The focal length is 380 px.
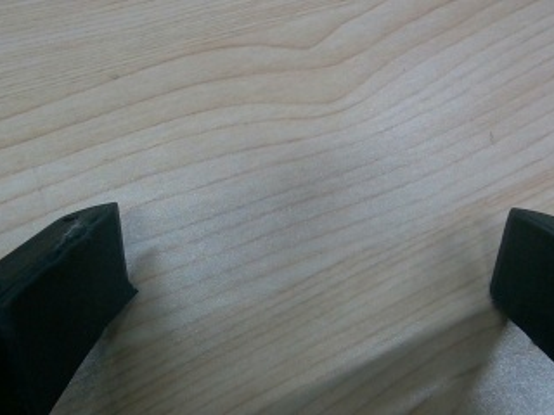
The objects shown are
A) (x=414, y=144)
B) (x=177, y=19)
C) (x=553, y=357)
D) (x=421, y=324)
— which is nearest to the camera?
(x=553, y=357)

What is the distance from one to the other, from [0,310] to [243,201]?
0.208 ft

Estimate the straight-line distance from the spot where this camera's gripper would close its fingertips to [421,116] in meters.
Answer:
0.052

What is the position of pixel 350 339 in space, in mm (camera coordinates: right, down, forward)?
(18, 32, 91)

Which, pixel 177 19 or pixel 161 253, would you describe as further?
pixel 177 19

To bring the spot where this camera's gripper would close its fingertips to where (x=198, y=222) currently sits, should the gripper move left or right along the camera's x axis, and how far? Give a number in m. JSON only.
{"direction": "left", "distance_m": 0.030}

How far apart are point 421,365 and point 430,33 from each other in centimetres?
11.2

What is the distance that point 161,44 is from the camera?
0.430ft

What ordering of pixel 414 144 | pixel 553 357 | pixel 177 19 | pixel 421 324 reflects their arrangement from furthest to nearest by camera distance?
pixel 177 19, pixel 414 144, pixel 421 324, pixel 553 357

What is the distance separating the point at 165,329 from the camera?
0.092m

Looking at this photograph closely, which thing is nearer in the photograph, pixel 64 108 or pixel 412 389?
pixel 412 389

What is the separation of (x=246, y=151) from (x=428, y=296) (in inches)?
2.53

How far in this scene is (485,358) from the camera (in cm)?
9.0

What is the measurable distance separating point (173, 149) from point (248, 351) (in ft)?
0.203

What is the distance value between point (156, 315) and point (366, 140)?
7.7cm

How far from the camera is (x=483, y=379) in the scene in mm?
88

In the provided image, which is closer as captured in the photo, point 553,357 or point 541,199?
point 553,357

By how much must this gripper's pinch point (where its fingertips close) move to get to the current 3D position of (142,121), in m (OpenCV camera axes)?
(-0.050, -0.034, 0.003)

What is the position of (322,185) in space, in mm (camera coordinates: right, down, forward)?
(13, -6, 108)

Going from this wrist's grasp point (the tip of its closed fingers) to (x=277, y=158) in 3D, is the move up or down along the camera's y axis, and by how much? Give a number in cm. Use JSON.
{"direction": "up", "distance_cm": 2.2}

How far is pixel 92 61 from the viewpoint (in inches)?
5.01

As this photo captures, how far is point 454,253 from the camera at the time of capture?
101 mm

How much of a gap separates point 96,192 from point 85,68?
0.160ft

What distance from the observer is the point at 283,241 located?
0.333 feet

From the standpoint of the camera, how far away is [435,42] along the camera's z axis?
0.436 feet

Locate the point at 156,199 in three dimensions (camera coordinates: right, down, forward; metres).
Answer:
(-0.034, -0.002, 0.106)

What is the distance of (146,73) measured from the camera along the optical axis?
125 mm
